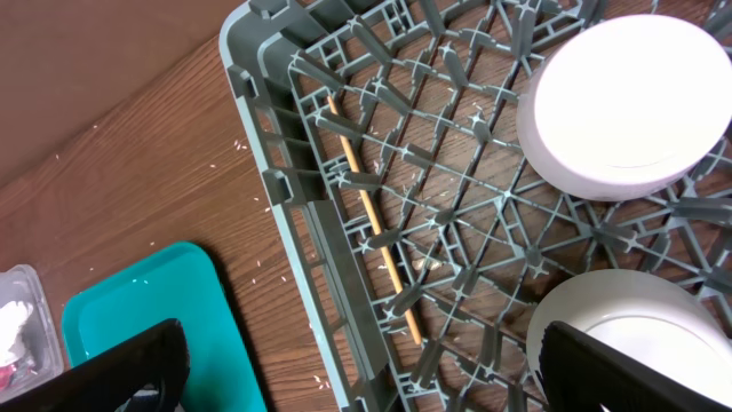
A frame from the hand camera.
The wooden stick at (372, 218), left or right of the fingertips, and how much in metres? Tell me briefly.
Looks like 0.007 m to the right.
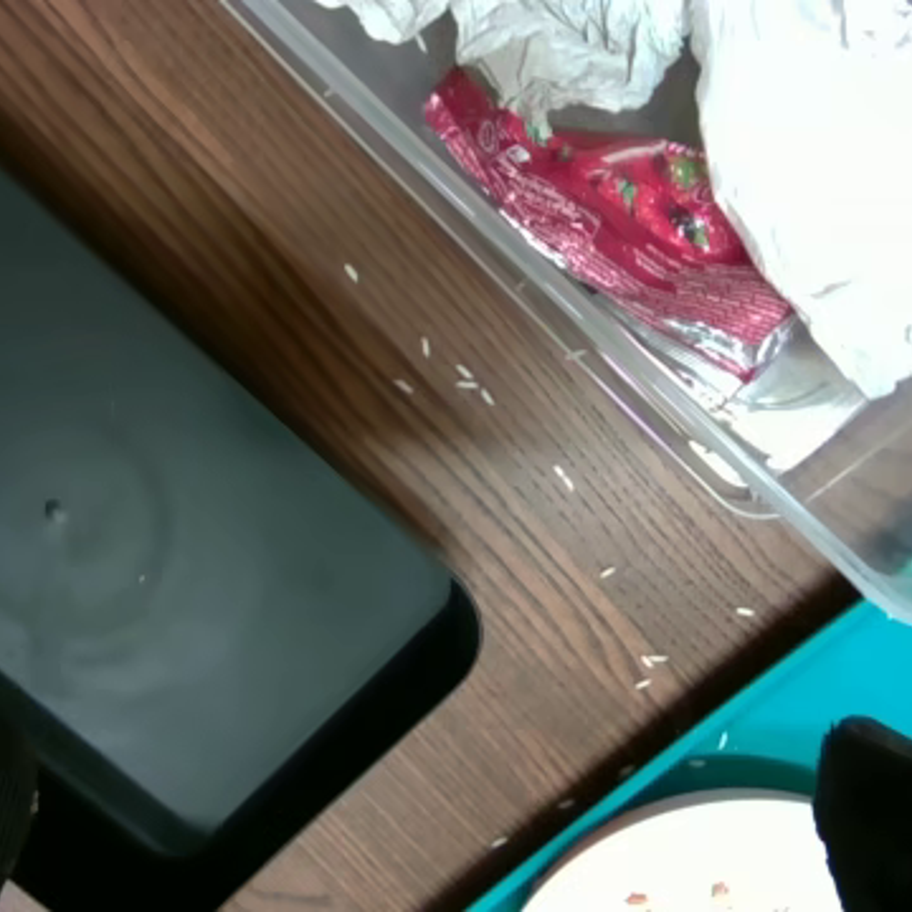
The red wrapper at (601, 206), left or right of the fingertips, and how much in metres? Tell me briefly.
Looks like 0.050 m to the right.
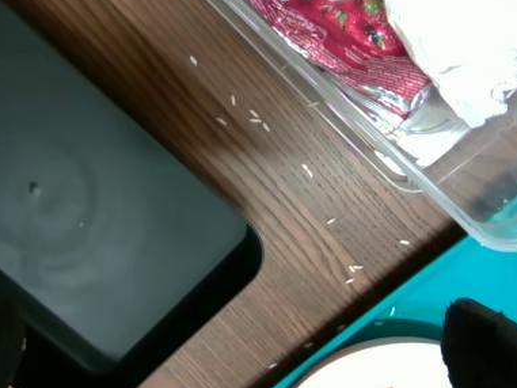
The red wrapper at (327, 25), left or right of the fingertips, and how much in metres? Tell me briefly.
Looks like 0.050 m to the right.
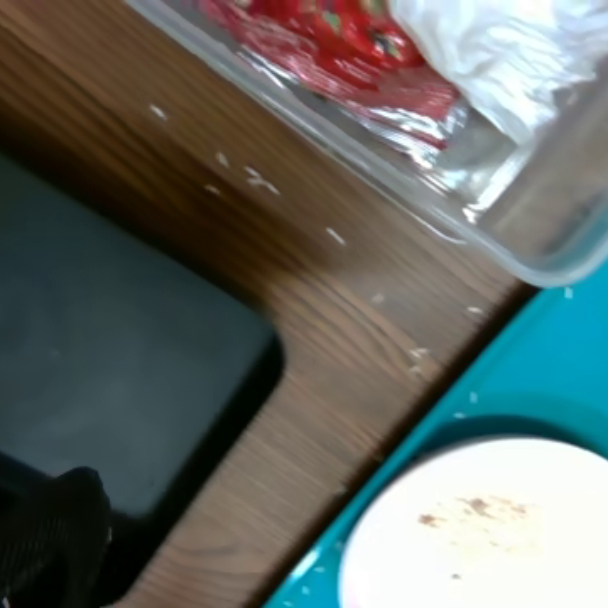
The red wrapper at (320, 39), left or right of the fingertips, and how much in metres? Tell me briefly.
Looks like 0.020 m to the left.
